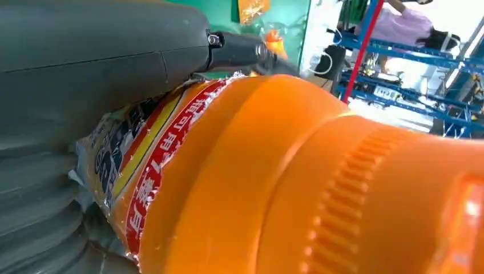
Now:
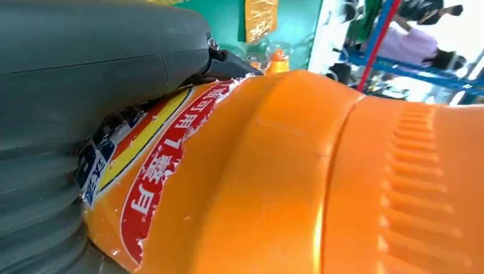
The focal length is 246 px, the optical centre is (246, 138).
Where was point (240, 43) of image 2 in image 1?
[233, 24]
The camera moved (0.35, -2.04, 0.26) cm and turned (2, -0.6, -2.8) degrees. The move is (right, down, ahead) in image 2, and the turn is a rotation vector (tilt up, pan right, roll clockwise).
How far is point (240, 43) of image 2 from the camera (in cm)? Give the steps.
In image 1: (233, 24)
Lens distortion: small
Corrected for the turn = (233, 24) rotated by (-2, 0.6, 2.8) degrees = (241, 34)
Disparity in y = 34 - 43 = -9 px, too small to triangulate
Estimated depth ≈ 49.0 cm
